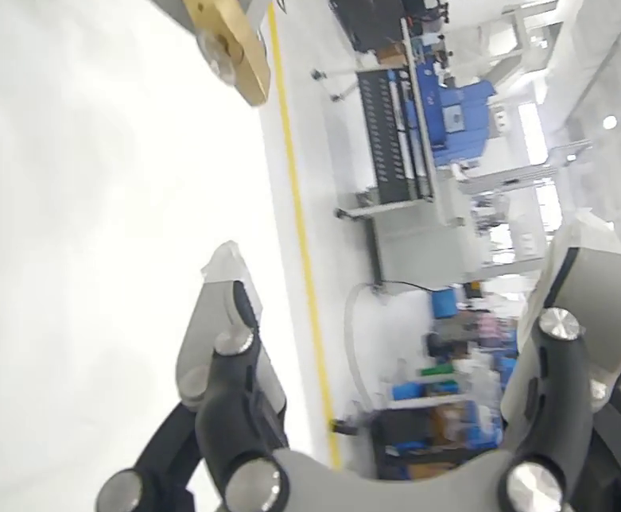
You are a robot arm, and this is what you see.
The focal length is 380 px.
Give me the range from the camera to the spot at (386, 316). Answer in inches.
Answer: 148.2 inches
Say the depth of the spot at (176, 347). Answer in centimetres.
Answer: 36.1 centimetres
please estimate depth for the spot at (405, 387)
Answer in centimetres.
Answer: 334.5 centimetres
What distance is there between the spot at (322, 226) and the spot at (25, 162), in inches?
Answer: 95.3 inches
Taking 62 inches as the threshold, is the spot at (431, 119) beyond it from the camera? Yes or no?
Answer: yes
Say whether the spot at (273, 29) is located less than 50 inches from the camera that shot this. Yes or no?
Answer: no
